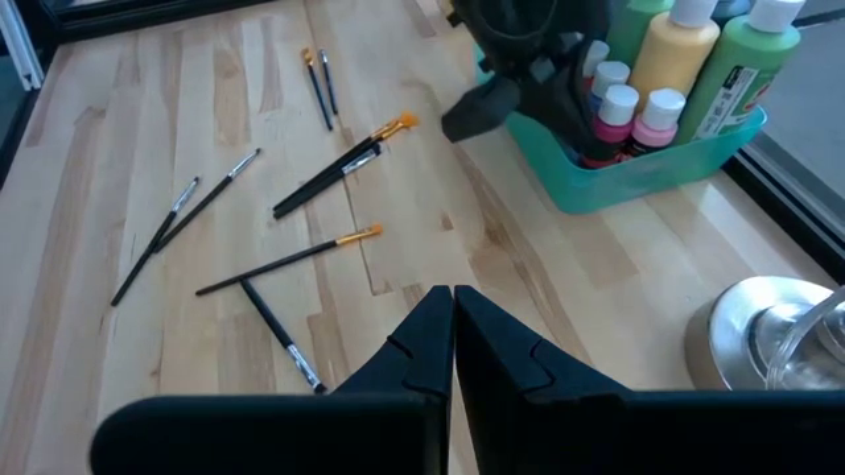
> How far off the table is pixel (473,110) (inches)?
Around 5.5 inches.
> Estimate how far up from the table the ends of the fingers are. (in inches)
Around 8.6 inches.
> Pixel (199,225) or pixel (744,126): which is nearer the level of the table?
Pixel (199,225).
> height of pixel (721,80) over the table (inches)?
Around 4.2 inches.
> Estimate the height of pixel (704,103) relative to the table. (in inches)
Around 3.3 inches.
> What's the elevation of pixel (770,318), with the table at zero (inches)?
Around 1.5 inches.
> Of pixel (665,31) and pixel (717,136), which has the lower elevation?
Pixel (717,136).
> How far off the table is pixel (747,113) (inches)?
Around 3.1 inches.
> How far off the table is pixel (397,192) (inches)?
Around 0.0 inches.
